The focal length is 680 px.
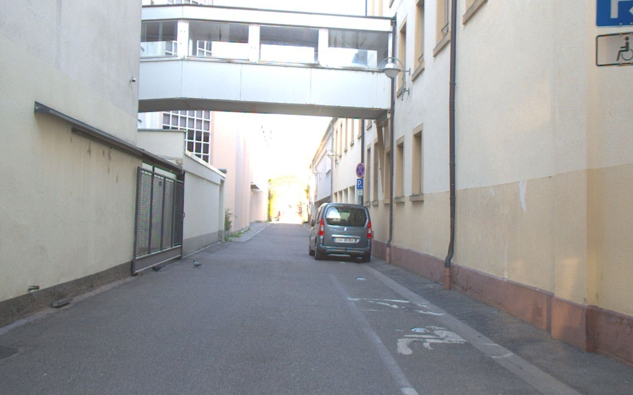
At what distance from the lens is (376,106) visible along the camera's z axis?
67.6 ft

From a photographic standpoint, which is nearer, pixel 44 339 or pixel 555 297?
pixel 44 339

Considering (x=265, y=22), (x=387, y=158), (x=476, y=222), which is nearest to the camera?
(x=476, y=222)

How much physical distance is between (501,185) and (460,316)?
194 cm

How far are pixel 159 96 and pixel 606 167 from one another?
15.7 m

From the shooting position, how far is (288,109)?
21291 millimetres

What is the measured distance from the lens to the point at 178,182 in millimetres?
19103

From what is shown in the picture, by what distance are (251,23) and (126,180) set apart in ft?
30.9

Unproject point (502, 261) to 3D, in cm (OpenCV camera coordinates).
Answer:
(271, 89, 992)

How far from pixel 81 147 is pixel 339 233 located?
12.6 metres

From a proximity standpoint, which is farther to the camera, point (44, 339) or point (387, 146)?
point (387, 146)

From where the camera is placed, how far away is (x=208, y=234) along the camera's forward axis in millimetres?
25705

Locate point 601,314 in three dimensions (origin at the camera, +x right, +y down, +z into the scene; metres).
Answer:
(2.79, 1.09, 6.65)

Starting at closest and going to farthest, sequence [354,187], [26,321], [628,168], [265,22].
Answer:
1. [628,168]
2. [26,321]
3. [265,22]
4. [354,187]

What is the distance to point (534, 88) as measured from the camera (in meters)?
8.69

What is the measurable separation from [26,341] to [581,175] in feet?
19.3

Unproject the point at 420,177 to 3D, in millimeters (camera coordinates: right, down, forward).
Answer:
(2619, -479, 17138)

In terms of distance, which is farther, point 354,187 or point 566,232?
point 354,187

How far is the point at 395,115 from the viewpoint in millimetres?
20550

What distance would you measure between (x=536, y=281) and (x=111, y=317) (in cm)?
534

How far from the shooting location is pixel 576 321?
7.05 meters

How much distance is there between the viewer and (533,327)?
8.50 meters

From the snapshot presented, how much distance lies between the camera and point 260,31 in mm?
20503
